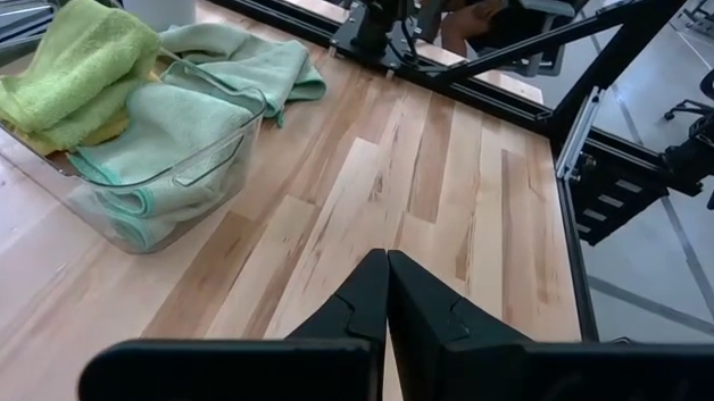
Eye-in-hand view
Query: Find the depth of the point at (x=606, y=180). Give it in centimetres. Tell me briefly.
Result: The distance from the camera to the point at (x=606, y=180) is 68.0 centimetres.
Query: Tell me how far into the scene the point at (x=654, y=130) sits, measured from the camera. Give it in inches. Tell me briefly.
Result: Seen from the camera, the point at (x=654, y=130) lies at a depth of 113.4 inches.
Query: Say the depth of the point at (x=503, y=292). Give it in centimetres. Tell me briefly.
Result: The estimated depth of the point at (x=503, y=292) from the camera is 40.8 centimetres.
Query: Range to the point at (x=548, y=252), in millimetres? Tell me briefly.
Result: The point at (x=548, y=252) has a depth from the camera of 471 millimetres.
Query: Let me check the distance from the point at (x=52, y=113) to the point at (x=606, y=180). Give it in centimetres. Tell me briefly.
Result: Measured in 3D, the distance from the point at (x=52, y=113) to the point at (x=606, y=180) is 82.0 centimetres.
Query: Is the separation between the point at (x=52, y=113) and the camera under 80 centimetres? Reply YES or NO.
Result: YES.
